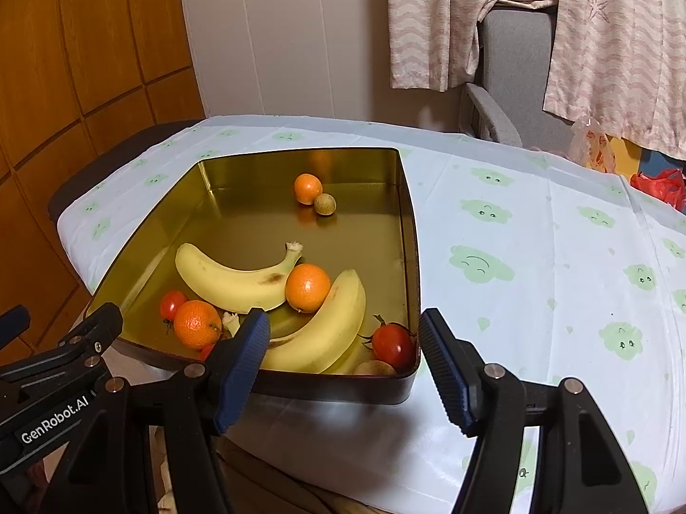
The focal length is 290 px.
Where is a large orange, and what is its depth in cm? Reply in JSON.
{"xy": [308, 285], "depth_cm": 21.8}
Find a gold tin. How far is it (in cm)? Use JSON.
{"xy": [232, 206], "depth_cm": 36.9}
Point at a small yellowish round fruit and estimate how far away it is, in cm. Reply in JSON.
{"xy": [324, 204], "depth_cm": 32.3}
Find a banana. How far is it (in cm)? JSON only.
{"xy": [237, 291], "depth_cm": 22.1}
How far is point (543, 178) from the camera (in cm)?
38.2
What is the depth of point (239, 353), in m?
0.082
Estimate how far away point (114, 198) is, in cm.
45.2
